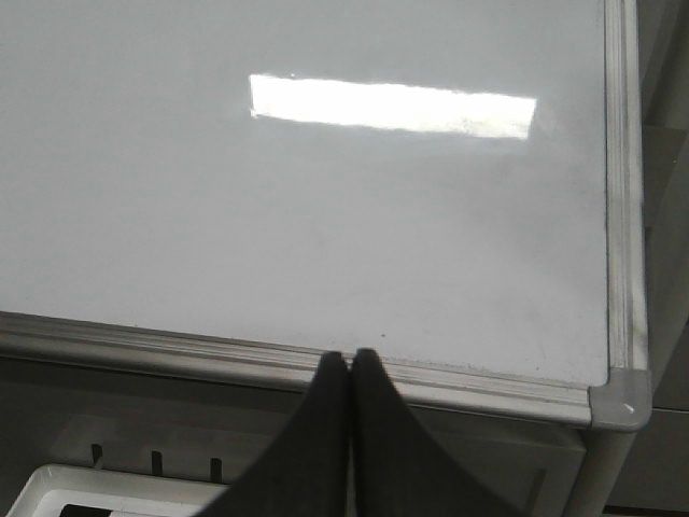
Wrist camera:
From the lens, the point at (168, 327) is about 27.3 centimetres away.
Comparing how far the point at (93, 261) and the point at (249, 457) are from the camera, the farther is the point at (249, 457).
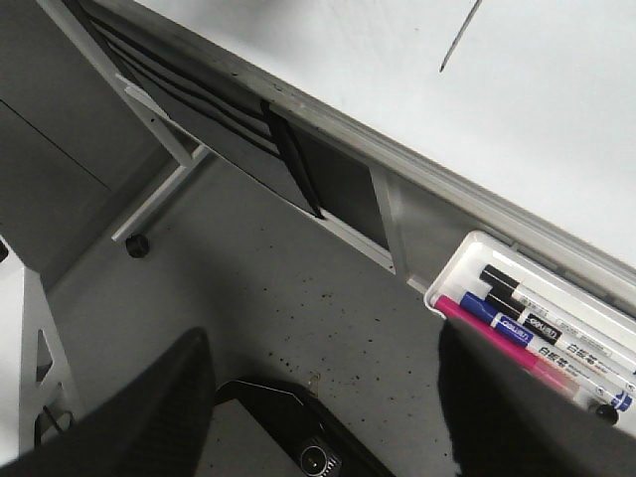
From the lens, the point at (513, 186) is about 28.8 centimetres away.
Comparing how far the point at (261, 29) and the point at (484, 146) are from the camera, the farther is the point at (261, 29).
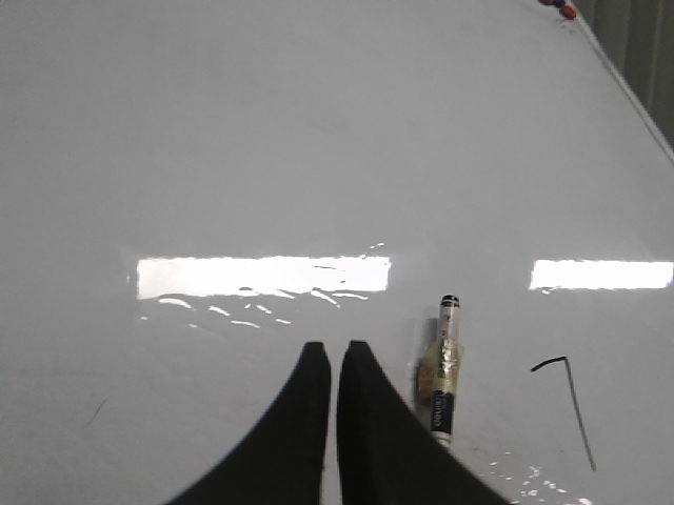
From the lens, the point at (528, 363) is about 43.3 centimetres away.
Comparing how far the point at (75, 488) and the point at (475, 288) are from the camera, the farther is the point at (475, 288).
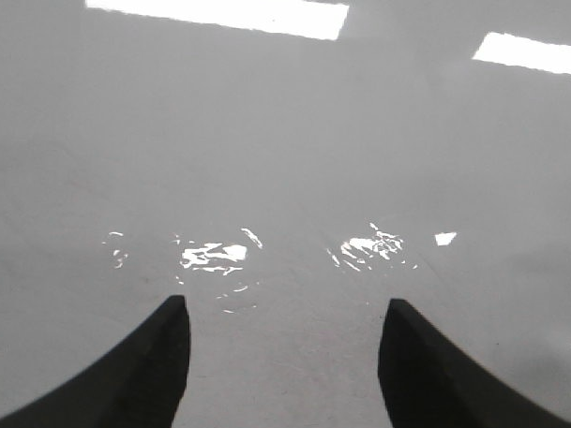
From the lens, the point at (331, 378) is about 27.3 centimetres away.
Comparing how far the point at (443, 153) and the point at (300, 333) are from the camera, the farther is the point at (443, 153).
